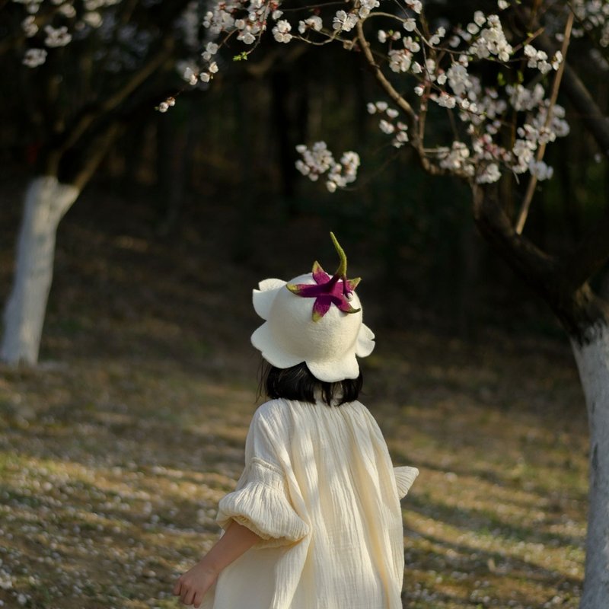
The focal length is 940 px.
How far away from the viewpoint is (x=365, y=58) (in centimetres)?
403

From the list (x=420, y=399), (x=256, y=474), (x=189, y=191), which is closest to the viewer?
(x=256, y=474)

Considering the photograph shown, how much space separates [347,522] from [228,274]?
13524 mm

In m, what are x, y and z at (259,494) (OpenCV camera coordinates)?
(-0.13, 0.54, 2.65)

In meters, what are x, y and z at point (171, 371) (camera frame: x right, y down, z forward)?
(-1.50, 0.76, 10.56)

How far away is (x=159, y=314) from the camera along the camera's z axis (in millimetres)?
13148

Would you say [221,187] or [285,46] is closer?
[285,46]

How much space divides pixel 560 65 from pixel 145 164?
19524 mm

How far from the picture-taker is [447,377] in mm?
12031

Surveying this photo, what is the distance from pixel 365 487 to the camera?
2.84 m

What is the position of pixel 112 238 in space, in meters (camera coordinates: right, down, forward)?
(-3.36, -1.15, 16.34)

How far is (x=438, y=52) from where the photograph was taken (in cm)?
607

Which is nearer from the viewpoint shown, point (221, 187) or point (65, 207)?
point (65, 207)

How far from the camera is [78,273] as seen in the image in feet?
45.9

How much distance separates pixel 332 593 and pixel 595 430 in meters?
1.86

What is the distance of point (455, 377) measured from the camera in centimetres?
1205

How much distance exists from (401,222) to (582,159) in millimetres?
5669

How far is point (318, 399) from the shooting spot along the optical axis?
9.34 ft

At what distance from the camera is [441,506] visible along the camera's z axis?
713cm

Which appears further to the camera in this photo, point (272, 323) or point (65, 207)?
point (65, 207)

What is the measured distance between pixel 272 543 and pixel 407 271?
45.8ft

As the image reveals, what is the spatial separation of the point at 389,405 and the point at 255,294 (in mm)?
7746

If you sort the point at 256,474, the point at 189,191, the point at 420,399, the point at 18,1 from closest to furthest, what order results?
1. the point at 256,474
2. the point at 18,1
3. the point at 420,399
4. the point at 189,191
